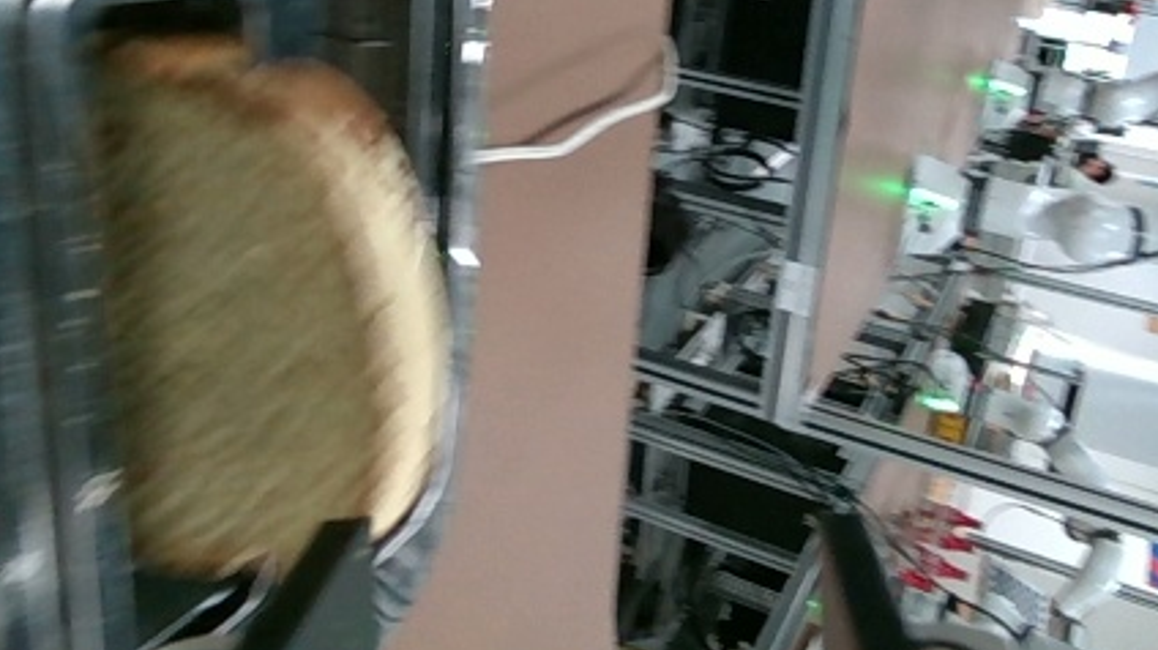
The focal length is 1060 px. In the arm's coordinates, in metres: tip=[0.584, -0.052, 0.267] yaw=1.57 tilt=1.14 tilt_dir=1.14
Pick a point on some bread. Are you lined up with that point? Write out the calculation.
Bread: at (274, 309)
Going straight down, the gripper lands at: (215, 401)
Error right in the picture ≈ 0.010 m
Error up in the picture ≈ 0.017 m
Picture right, in the arm's axes = (cos(yaw), sin(yaw)) = (cos(1.57), sin(1.57)) = (0.001, 1.000)
Picture up, in the arm's axes = (-sin(yaw), cos(yaw)) = (-1.000, 0.001)
Move = error right × picture right + error up × picture up = 0.010 × (0.001, 1.000) + 0.017 × (-1.000, 0.001) = (-0.017, 0.010) m
Goal = tip + move = (0.584, -0.052) + (-0.017, 0.010) = (0.567, -0.042) m
Length of the move = √((-0.017)² + 0.010²) = 0.01972 m
Lined up (within 0.02 m)? 0.01972 < 0.02, so yes
